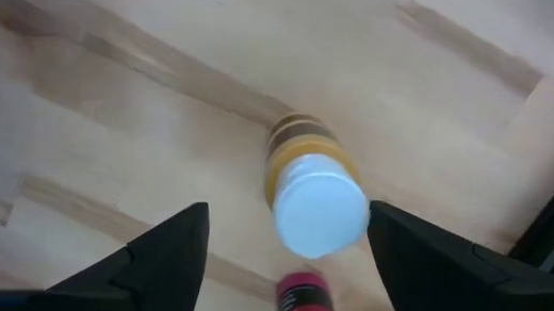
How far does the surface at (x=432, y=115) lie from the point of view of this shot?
About 0.191 m.
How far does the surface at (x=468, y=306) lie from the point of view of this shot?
About 0.065 m.
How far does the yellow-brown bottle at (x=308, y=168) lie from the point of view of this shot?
About 0.101 m.
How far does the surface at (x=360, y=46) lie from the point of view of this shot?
About 0.181 m.
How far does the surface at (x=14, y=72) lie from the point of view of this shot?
About 0.183 m.
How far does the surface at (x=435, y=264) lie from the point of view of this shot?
About 0.073 m.
